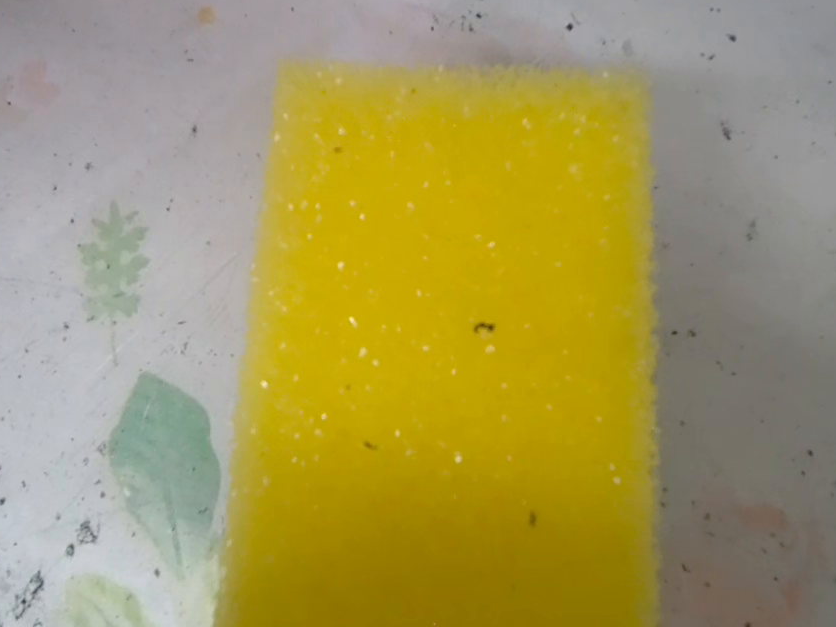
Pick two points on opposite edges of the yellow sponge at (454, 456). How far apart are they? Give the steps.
Physical size ≈ 6.8 cm
Edges: (234, 451), (654, 462)
Size in the image = √((654 - 234)² + (462 - 451)²) = 420 px
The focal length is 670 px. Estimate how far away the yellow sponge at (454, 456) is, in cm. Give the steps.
Distance = focal length · physical size / size in the image = 670 · 6.8 / 420 = 10.8 cm
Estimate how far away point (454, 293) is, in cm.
11.3
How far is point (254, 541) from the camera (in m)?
0.106
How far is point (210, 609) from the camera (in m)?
0.186
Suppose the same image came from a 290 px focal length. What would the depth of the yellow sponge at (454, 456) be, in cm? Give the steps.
Distance = focal length · physical size / size in the image = 290 · 6.8 / 420 = 4.7 cm
